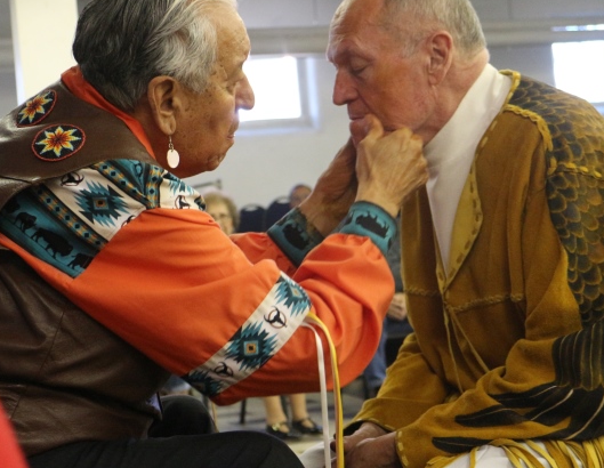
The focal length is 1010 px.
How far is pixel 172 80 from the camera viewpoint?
156 cm

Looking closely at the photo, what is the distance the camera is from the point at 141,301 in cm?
141

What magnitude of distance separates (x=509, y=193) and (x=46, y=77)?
13.2 feet

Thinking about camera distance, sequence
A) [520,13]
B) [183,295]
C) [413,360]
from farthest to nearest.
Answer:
[520,13], [413,360], [183,295]

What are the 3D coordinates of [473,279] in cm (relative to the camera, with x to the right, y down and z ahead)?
(31, 8, 183)

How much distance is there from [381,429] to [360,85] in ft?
2.17

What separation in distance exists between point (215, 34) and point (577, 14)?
11.2 meters

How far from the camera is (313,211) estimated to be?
2.02 m

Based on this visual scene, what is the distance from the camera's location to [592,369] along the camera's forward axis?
1.61 m

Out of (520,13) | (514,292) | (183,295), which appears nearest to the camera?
(183,295)

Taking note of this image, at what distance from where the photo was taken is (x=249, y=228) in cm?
833

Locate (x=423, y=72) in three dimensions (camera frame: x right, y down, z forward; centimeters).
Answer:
(22, -30, 188)

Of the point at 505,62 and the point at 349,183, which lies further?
the point at 505,62

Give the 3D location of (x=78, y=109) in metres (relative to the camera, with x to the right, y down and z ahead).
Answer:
(-0.34, -0.19, 1.53)

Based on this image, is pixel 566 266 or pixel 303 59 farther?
pixel 303 59

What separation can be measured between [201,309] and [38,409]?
267mm

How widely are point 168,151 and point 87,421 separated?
17.6 inches

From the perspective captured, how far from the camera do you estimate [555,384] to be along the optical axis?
162 cm

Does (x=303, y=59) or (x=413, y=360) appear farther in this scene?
(x=303, y=59)

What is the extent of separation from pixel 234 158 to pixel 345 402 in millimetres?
5118

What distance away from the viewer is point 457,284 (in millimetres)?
1850

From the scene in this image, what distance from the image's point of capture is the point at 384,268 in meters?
1.59

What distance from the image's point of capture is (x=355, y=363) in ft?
5.14
